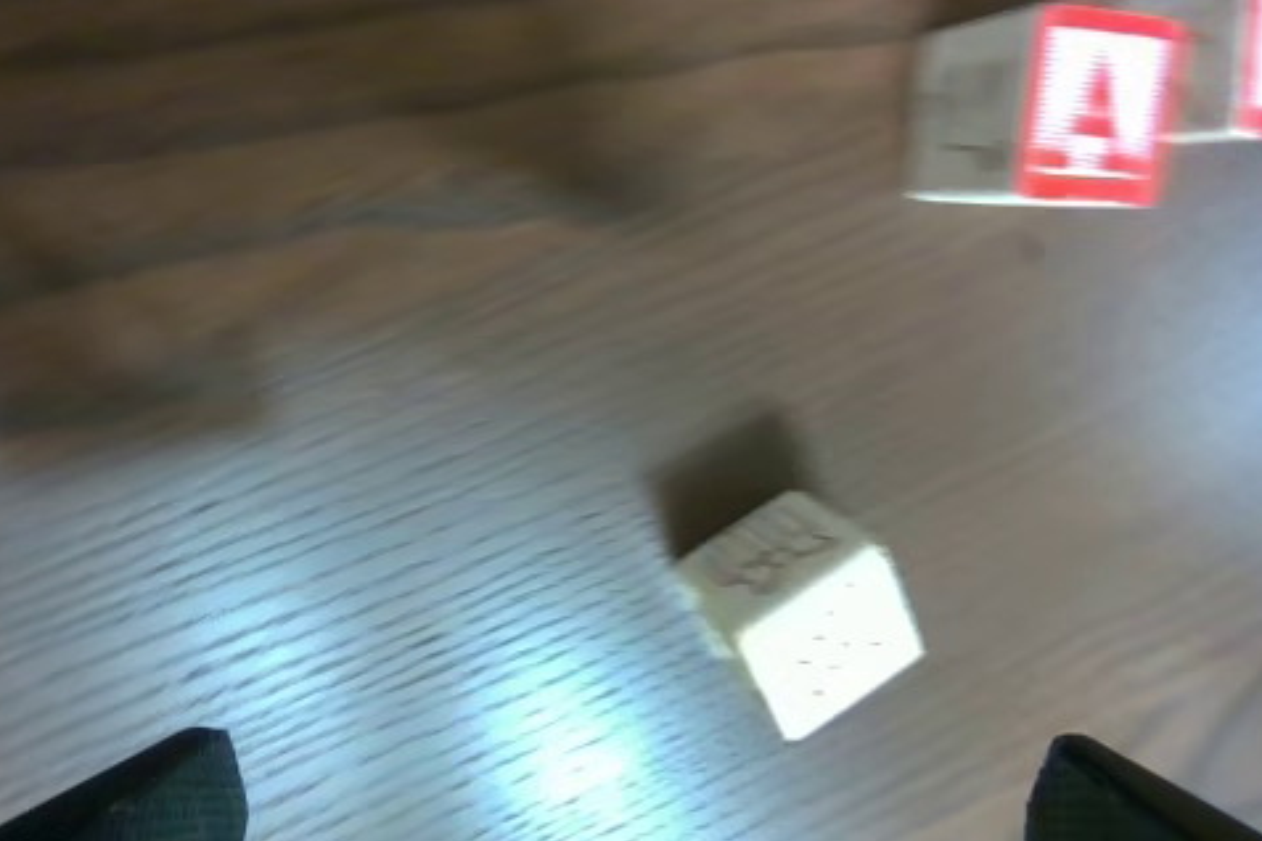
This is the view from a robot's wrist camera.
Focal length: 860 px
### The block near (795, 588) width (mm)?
33 millimeters

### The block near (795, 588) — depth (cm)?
15 centimeters

